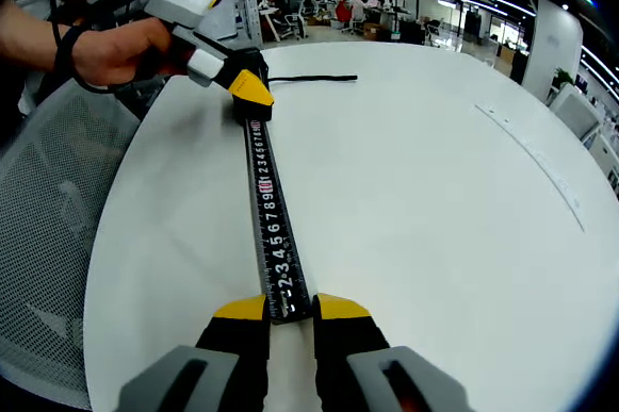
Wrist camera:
the tape measure near (282, 278) camera range: 124 millimetres
the tape measure near (282, 278) physical width: 25 millimetres
